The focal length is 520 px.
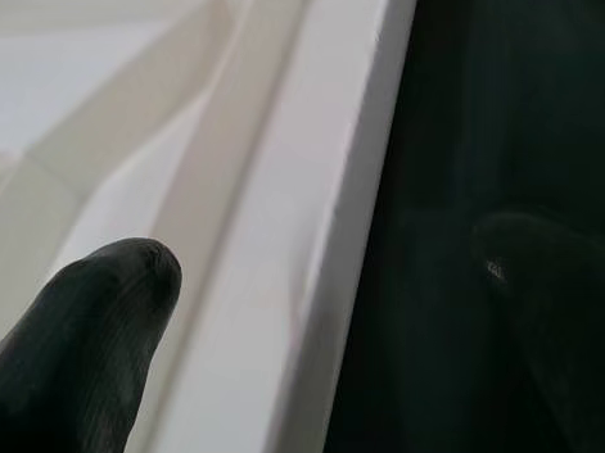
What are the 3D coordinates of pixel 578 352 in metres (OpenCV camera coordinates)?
(0.037, 0.017, 0.073)

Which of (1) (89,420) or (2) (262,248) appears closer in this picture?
(1) (89,420)

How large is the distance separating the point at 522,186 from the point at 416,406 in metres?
0.07

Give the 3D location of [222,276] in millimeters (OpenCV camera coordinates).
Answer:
(-26, 16, 168)

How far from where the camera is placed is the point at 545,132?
157mm

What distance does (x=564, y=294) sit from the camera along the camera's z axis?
0.08 metres

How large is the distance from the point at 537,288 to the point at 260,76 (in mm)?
142

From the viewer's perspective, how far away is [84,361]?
0.06m

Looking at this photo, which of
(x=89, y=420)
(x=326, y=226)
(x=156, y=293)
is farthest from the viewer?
(x=326, y=226)

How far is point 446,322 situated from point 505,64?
9.3cm

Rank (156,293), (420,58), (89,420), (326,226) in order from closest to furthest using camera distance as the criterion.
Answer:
(89,420)
(156,293)
(326,226)
(420,58)

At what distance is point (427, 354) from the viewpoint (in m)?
0.14

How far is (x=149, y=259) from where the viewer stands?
0.09 meters

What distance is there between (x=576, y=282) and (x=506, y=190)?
79 millimetres

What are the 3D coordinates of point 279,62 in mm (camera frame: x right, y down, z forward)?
(-9, -66, 205)

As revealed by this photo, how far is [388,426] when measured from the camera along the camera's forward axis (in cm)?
12.9

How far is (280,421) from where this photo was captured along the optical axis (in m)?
0.11

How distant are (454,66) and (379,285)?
8.5 cm

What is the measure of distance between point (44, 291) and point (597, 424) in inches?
3.04

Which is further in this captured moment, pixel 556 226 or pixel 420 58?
pixel 420 58

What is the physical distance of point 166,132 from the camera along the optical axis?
213mm

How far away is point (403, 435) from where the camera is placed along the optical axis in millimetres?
127

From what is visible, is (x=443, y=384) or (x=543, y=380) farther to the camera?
(x=443, y=384)
